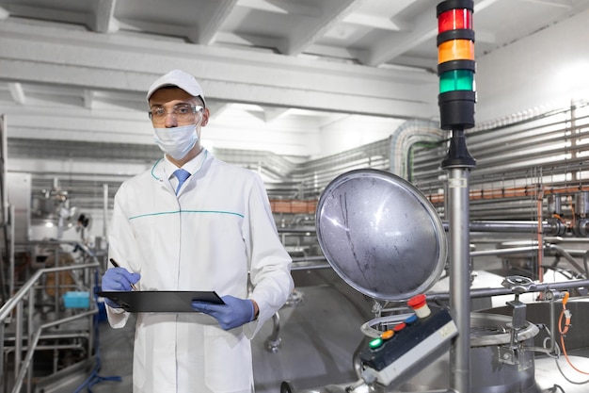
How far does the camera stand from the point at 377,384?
747mm

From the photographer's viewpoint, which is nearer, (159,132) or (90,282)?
(159,132)

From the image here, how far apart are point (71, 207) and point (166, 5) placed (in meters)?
3.93

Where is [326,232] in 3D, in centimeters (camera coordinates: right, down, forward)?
(6, 6, 95)

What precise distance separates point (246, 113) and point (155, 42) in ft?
11.5

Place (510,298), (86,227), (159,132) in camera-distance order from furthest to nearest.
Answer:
(86,227) → (510,298) → (159,132)

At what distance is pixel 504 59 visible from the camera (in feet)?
15.0

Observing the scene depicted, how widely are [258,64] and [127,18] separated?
1.13 metres

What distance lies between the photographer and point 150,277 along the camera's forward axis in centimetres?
112

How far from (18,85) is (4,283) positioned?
2870mm

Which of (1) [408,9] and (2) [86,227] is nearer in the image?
(1) [408,9]

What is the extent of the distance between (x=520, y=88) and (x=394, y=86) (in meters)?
1.23

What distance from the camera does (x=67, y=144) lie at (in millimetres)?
7031

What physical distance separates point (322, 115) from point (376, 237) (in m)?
7.17

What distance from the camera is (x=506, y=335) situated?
101 cm

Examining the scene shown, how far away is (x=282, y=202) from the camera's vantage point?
6.64 meters

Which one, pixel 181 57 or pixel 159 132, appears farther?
pixel 181 57

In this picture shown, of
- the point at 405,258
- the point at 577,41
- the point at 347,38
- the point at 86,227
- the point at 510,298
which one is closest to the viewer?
the point at 405,258

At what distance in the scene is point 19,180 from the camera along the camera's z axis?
21.1 feet

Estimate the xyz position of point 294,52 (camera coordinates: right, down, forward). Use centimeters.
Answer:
(0, -124, 452)

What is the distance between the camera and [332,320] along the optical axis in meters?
2.52

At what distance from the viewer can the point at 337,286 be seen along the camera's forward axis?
285cm

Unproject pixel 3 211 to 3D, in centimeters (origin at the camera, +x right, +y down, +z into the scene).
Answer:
(-229, 12, 412)
